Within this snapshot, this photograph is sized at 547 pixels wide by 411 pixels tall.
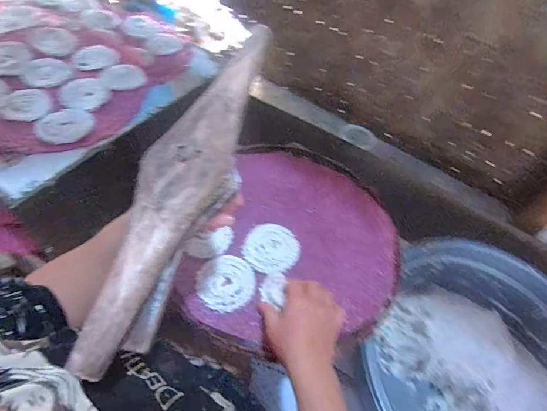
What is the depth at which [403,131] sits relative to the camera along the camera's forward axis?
83.0 centimetres

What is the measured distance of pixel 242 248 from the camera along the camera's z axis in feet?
1.636

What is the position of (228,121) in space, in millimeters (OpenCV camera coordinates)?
(-37, -69, 272)

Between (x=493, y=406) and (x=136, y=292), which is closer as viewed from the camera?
(x=136, y=292)

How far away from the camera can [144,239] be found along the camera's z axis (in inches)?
8.93

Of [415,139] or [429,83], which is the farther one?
[415,139]

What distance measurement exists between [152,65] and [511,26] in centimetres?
68.0

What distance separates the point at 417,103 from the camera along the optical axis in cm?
76.3

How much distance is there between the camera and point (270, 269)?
48.3cm

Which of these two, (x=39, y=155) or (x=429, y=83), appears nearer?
(x=39, y=155)

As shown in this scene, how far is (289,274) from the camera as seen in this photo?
1.577 feet

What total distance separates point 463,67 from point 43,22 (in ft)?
2.949

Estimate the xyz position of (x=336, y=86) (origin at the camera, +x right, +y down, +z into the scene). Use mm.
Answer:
(166, -315, 867)

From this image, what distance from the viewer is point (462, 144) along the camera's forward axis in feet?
2.475

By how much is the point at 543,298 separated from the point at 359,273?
1.217 feet

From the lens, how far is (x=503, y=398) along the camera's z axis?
53.8cm

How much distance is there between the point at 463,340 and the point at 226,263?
0.459 meters

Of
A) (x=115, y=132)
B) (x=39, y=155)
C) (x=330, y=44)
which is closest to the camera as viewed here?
(x=39, y=155)

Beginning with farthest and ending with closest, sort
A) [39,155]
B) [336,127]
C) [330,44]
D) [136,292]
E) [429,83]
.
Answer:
[336,127] → [330,44] → [429,83] → [39,155] → [136,292]

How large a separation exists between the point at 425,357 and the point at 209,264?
1.408ft

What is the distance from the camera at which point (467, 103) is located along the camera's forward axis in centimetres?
68.8

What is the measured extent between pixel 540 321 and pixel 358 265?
384 millimetres

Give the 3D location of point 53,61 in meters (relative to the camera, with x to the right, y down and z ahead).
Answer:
(-0.435, -0.285, 0.650)
